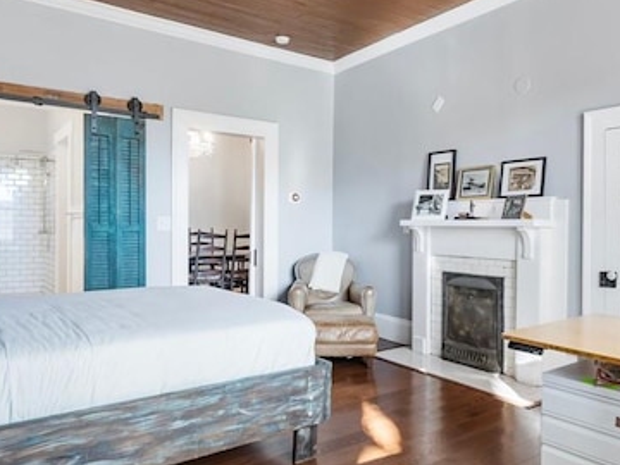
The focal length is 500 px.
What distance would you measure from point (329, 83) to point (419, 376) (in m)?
3.56

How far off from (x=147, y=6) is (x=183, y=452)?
12.4ft

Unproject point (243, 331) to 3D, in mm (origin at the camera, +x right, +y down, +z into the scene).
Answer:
(-303, 460, 2363)

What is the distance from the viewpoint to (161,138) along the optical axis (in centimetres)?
475

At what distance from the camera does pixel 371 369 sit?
4220 millimetres

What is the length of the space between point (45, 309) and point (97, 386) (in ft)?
2.32

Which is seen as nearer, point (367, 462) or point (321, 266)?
point (367, 462)

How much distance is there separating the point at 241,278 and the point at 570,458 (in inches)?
233

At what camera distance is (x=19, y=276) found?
671 cm

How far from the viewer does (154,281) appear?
15.5 feet

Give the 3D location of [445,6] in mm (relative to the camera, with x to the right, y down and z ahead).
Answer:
(1205, -2008, 4337)

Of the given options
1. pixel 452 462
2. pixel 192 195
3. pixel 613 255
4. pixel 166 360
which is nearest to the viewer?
pixel 166 360

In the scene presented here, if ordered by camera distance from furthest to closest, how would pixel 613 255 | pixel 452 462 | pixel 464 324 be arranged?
pixel 464 324 > pixel 613 255 > pixel 452 462

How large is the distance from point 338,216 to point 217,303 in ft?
10.8

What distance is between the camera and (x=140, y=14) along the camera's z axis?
4.57 metres

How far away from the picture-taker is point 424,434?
2.87 metres

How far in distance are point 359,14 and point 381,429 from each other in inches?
137

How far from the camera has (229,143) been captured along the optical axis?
844cm

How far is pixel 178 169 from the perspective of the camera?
4836 mm

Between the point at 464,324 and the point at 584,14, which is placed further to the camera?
the point at 464,324

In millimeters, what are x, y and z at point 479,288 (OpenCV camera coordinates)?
(1429, 468, 4134)

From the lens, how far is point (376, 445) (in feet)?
9.01

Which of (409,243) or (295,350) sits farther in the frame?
(409,243)
